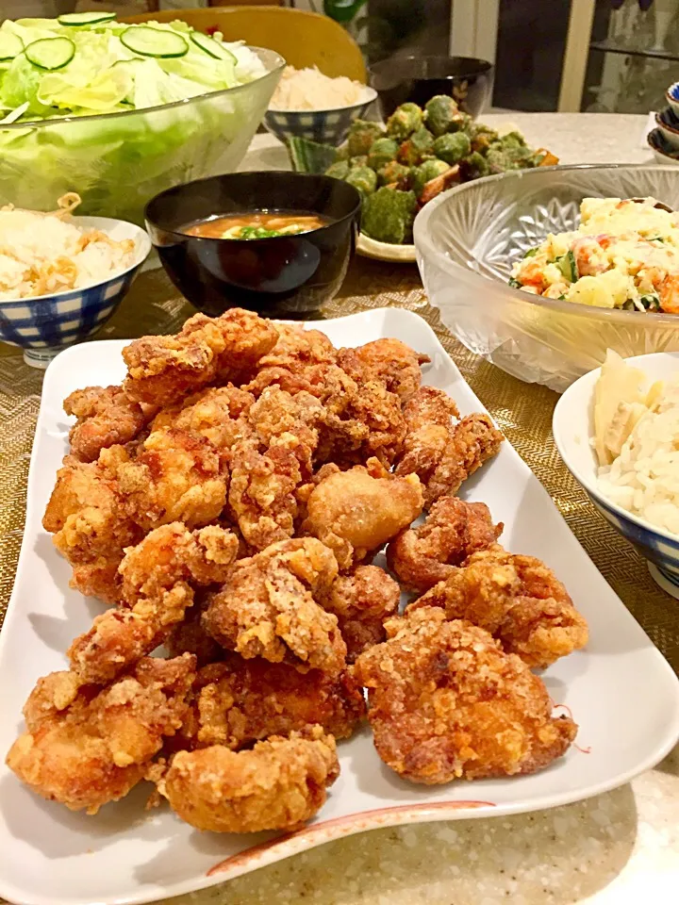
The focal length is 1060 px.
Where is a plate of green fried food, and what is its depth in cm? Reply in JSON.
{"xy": [412, 166], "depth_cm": 78.2}
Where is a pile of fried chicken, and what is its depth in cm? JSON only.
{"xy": [286, 583], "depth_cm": 44.9}
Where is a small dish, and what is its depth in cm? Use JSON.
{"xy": [258, 258], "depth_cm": 63.4}
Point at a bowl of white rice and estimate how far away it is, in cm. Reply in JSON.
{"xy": [316, 106], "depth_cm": 92.9}
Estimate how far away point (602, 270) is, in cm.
62.5
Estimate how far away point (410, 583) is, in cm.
49.3
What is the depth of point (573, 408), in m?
0.519
